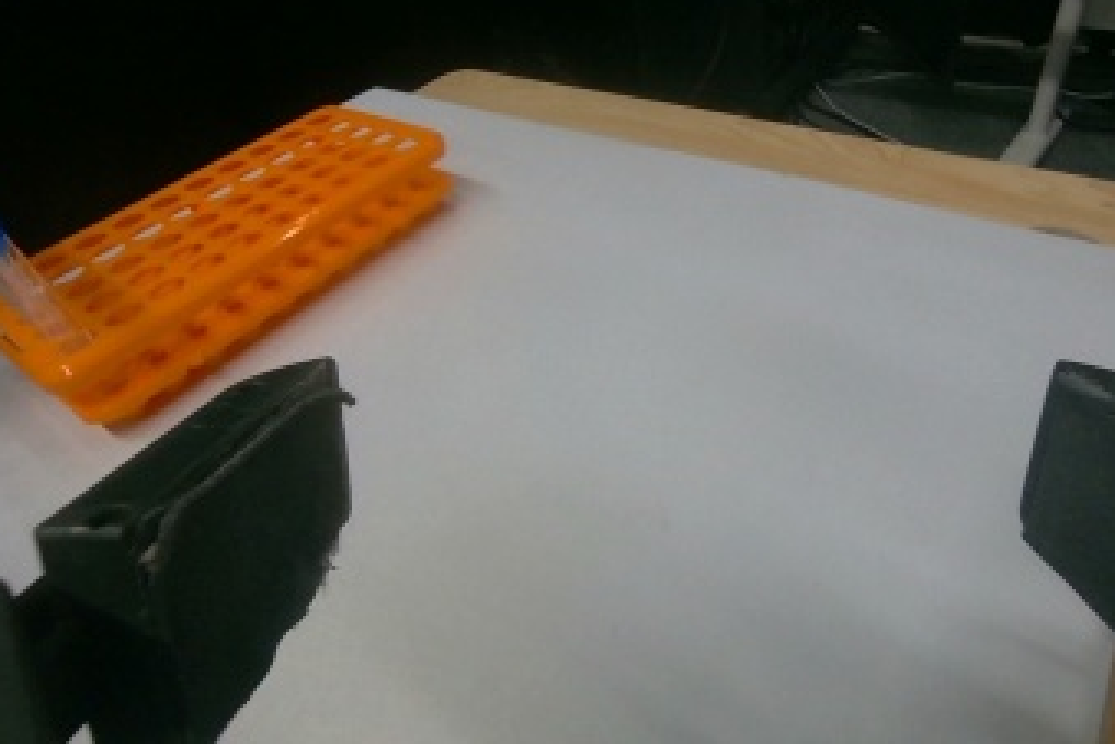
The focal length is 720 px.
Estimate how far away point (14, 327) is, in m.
0.338
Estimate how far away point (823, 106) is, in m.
1.818
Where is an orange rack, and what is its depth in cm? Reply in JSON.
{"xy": [189, 274], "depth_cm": 35.4}
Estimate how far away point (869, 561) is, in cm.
24.4
